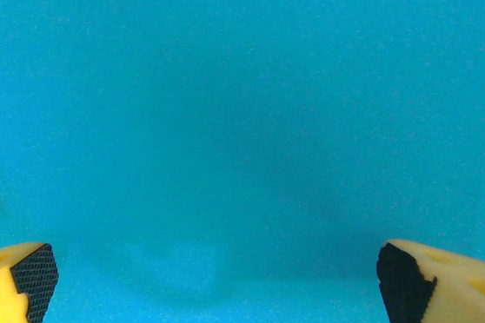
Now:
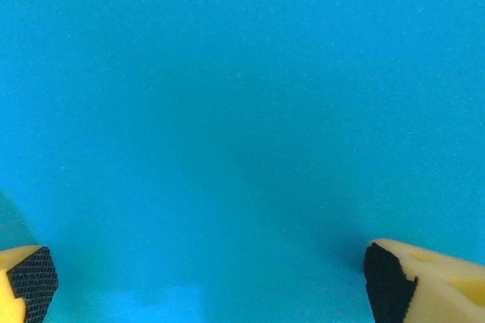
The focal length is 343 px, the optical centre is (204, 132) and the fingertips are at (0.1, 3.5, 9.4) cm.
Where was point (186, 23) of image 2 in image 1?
[175, 34]
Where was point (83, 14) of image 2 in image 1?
[79, 27]
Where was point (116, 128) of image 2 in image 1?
[112, 130]
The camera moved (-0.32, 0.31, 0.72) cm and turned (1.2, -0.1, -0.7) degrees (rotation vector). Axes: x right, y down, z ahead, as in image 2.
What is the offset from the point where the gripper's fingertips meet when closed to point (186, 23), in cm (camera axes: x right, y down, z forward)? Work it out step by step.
Match in image 1: (175, 34)
Lens distortion: small
Without the rotation = (175, 34) rotated by (-1.2, 0.1, 0.7) degrees = (177, 41)
Parallax in y = 41 - 23 = 18 px
Pixels from centre = 41 - 132 = -91 px
Depth = (focal length * move down - pixels from centre * move ahead) / parallax = (343 * 0.31 - (-91) * 0.72) / 18 = (106.33 - (-65.52)) / 18 = 171.85 / 18 = 9.5 cm
Right of the camera = (x - centre x) * depth / focal length = (186 - 204) * 9.5 / 343 = -0.5 cm
Down from the camera = (y - centre y) * depth / focal length = (23 - 132) * 9.5 / 343 = -3.0 cm
From the fingertips = (right, down, depth) - fingertips = (-0.5, -3.0, 9.5) - (0.1, 3.5, 9.4) = (-0.6, -6.5, 0.1) cm
If I closed now, would that point be between the fingertips? no
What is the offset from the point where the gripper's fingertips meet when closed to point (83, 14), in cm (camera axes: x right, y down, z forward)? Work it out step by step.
Match in image 1: (79, 27)
Lens distortion: small
Without the rotation = (79, 27) rotated by (-1.2, 0.1, 0.7) degrees = (82, 33)
Parallax in y = 33 - 14 = 19 px
Pixels from centre = 33 - 132 = -99 px
Depth = (focal length * move down - pixels from centre * move ahead) / parallax = (343 * 0.31 - (-99) * 0.72) / 19 = (106.33 - (-71.28)) / 19 = 177.61 / 19 = 9.3 cm
Right of the camera = (x - centre x) * depth / focal length = (83 - 204) * 9.3 / 343 = -3.3 cm
Down from the camera = (y - centre y) * depth / focal length = (14 - 132) * 9.3 / 343 = -3.2 cm
From the fingertips = (right, down, depth) - fingertips = (-3.3, -3.2, 9.3) - (0.1, 3.5, 9.4) = (-3.4, -6.7, -0.1) cm
If I closed now, would that point be between the fingertips? no
